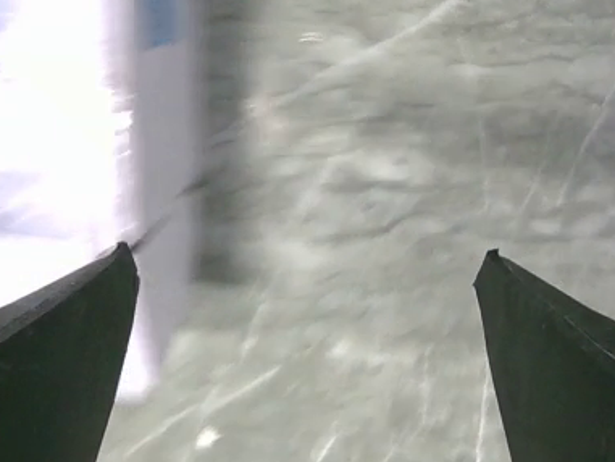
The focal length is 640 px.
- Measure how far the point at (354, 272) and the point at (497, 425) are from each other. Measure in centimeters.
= 8.8
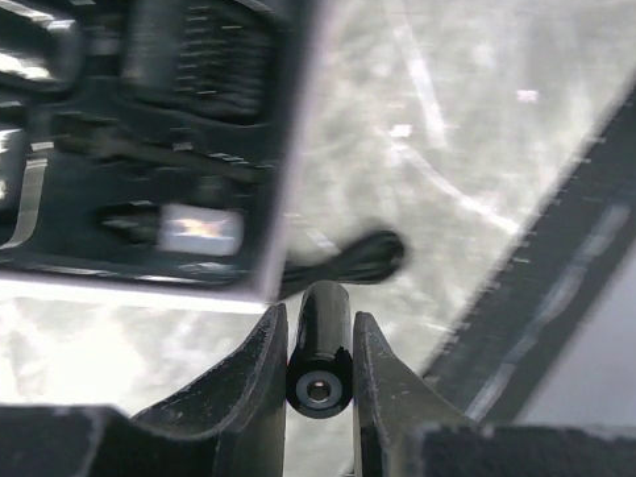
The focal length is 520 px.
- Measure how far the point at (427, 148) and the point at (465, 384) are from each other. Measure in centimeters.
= 18.5
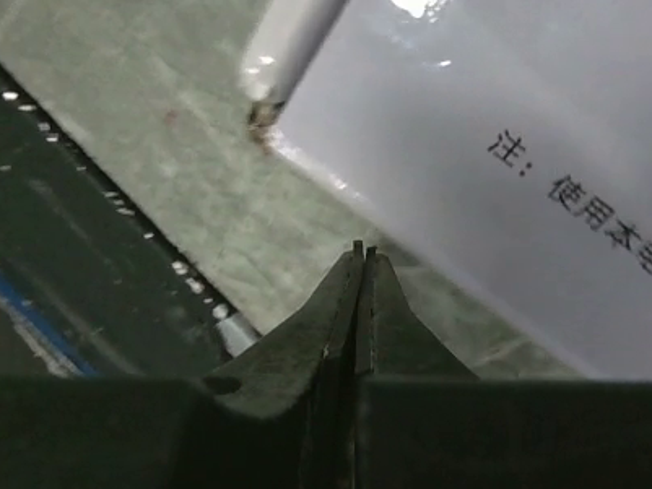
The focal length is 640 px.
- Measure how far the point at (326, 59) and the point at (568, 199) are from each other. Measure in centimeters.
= 6.1
